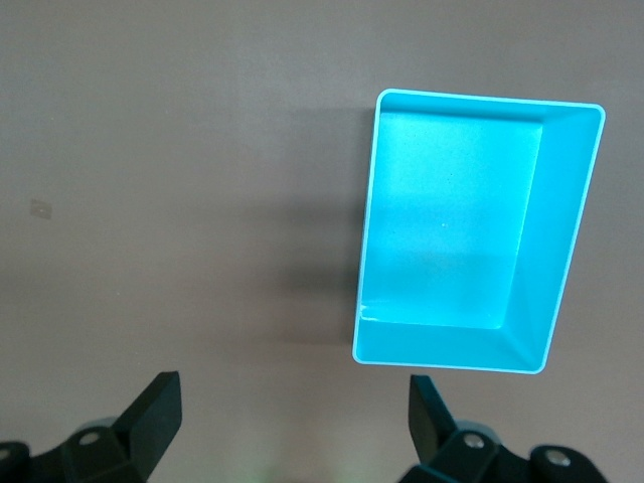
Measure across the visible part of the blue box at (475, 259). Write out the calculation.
True size ≈ 32.2 cm
Opposite edges: (466, 367), (491, 97)
Size in the image = √((491 - 466)² + (367 - 97)²) = 271 px
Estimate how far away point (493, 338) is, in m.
0.552
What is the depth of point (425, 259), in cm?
55.4
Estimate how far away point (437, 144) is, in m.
0.515
